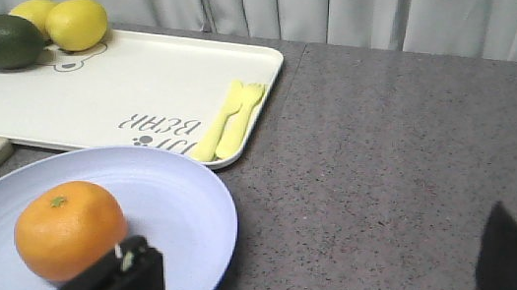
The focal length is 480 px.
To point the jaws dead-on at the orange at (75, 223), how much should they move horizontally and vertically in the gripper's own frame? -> 166 millimeters left, 107 millimeters down
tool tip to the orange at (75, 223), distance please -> 279 millimeters
